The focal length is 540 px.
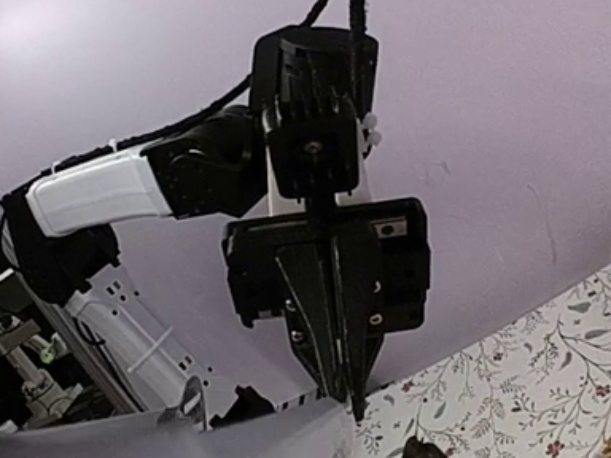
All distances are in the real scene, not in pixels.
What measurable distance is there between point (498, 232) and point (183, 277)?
440 mm

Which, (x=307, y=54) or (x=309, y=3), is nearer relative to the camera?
(x=307, y=54)

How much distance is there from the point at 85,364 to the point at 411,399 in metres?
0.489

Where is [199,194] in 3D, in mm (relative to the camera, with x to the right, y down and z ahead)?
(-71, -23, 360)

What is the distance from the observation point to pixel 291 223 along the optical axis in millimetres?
261

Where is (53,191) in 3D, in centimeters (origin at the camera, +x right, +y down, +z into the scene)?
(-22.0, -3.1, 43.8)

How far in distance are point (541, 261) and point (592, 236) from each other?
0.082 m

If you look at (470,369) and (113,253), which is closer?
(113,253)

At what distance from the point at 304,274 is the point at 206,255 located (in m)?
0.524

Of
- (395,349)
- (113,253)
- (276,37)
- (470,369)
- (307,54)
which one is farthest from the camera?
(395,349)

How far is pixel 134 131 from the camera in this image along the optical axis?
68.8cm

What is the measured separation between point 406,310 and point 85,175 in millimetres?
278

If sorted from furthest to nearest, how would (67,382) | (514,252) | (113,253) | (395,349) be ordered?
(67,382) > (395,349) > (514,252) > (113,253)

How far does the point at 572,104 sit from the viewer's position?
633 mm

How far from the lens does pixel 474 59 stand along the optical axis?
2.061 feet

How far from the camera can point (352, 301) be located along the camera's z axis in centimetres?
22.8

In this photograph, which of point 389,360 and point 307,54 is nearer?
point 307,54

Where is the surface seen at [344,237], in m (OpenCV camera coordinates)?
(0.018, 0.004, 0.248)

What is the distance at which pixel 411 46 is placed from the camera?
630 mm

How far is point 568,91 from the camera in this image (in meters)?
0.629

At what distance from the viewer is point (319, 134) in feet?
0.674

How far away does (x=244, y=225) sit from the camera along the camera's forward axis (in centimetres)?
26.5

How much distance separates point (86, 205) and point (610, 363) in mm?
518
